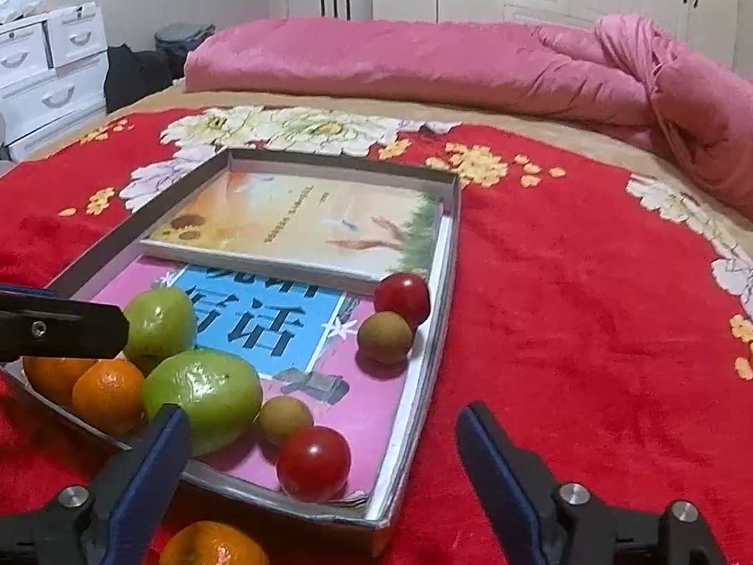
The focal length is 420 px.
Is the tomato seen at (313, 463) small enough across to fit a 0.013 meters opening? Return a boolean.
false
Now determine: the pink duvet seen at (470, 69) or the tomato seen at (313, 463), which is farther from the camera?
the pink duvet
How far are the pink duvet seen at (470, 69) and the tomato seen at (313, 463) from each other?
approx. 0.683 meters
